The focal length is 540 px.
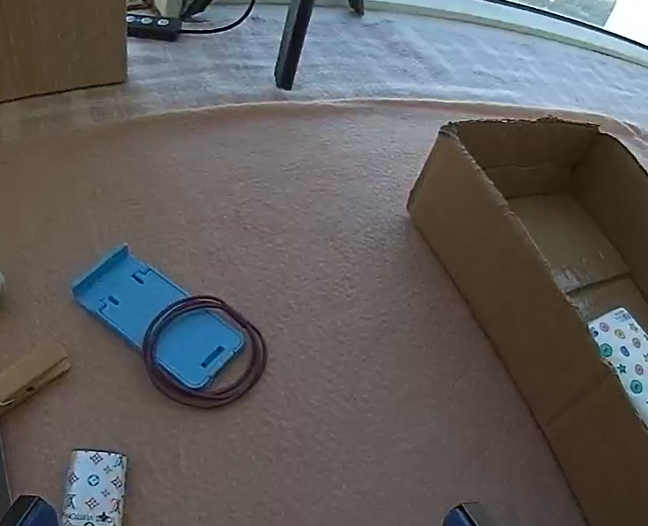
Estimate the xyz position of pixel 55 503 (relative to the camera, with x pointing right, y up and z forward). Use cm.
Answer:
(-10.0, -8.8, 16.9)

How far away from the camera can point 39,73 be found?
31.1 centimetres

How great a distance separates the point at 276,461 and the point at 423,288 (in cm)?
12.6

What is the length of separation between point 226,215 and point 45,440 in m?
0.149

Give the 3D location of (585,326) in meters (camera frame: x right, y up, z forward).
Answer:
(0.114, -0.024, 0.216)

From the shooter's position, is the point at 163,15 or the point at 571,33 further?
the point at 571,33

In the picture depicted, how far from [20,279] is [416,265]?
0.205 m

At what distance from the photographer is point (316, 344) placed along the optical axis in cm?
24.6

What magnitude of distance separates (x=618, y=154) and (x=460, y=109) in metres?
0.135

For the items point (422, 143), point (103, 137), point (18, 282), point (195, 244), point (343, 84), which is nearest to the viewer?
point (18, 282)

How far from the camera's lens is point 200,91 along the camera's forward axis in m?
0.360

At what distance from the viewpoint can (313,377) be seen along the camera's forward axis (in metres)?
0.235

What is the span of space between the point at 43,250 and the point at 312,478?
0.553 ft

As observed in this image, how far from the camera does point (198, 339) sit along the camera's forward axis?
0.745ft

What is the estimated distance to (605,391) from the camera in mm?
210

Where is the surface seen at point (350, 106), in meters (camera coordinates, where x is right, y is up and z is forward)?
(0.021, 0.114, 0.384)

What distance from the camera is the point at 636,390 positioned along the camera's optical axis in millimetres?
236

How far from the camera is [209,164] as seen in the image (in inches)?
12.10

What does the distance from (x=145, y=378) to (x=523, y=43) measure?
61.1cm

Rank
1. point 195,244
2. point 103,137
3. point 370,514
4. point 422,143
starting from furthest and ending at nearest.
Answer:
point 422,143 → point 103,137 → point 195,244 → point 370,514

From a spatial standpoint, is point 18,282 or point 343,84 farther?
point 343,84

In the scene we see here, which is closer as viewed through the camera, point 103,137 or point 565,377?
point 565,377

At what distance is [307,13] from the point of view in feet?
1.226
